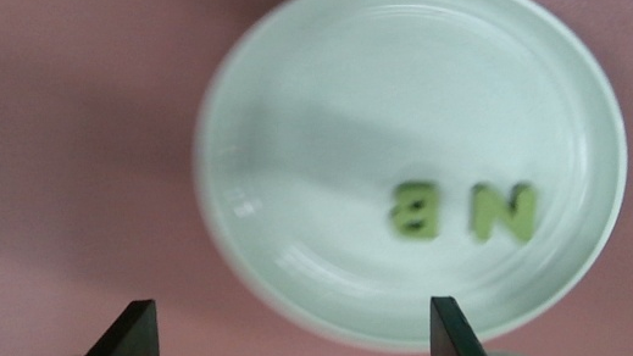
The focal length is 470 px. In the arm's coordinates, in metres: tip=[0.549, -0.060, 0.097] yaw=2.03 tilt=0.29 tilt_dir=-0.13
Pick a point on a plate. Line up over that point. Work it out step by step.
Plate: pixel (399, 103)
Where the gripper would land: (331, 185)
Error right in the picture ≈ 0.033 m
Error up in the picture ≈ 0.047 m
Picture right, in the arm's axes = (cos(yaw), sin(yaw)) = (cos(2.03), sin(2.03)) = (-0.443, 0.896)
Picture up, in the arm's axes = (-sin(yaw), cos(yaw)) = (-0.896, -0.443)
Move = error right * picture right + error up * picture up = 0.033 * (-0.443, 0.896) + 0.047 * (-0.896, -0.443) = (-0.057, 0.009) m
New position = tip + move = (0.549, -0.060) + (-0.057, 0.009) = (0.492, -0.051) m
Length of the move = sqrt((-0.057)^2 + 0.009^2) = 0.058 m
Lined up before the move (within 0.02 m)? 0.058 >= 0.02, so no
